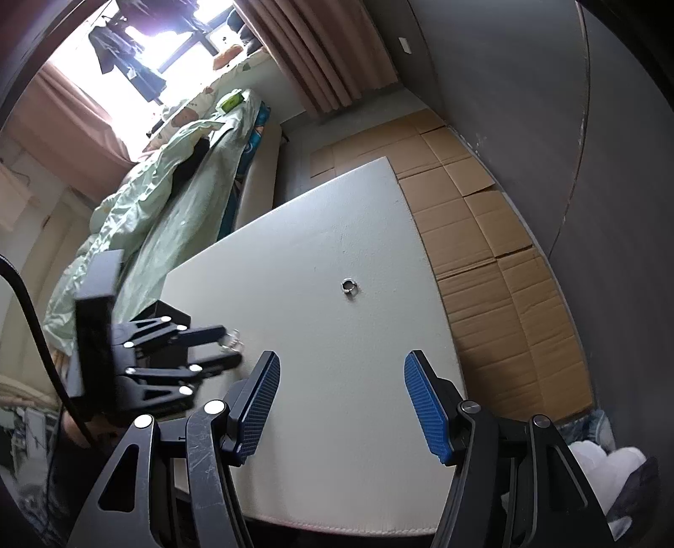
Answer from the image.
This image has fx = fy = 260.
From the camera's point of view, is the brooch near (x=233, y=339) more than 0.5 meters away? Nope
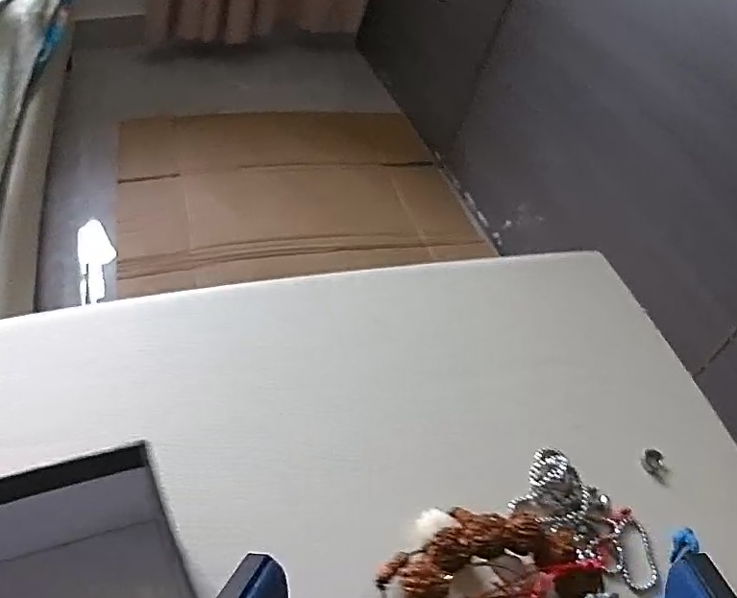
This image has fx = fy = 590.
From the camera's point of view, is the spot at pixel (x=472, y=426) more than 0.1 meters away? Yep
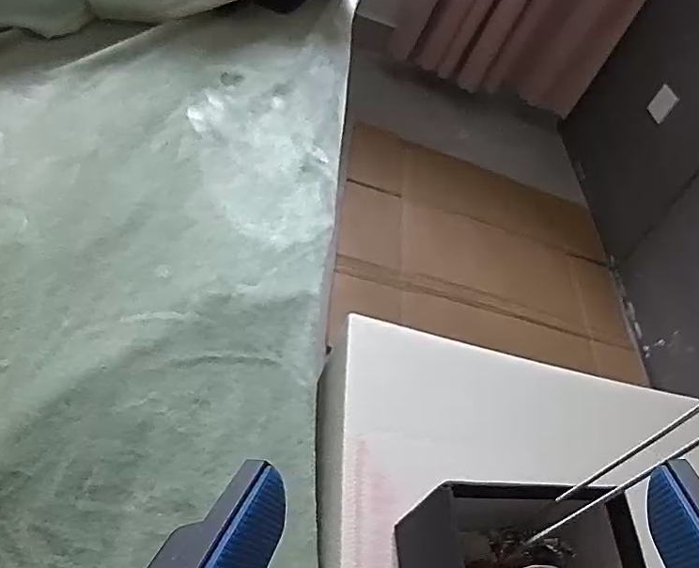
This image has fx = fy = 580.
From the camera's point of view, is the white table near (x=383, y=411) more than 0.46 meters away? Nope
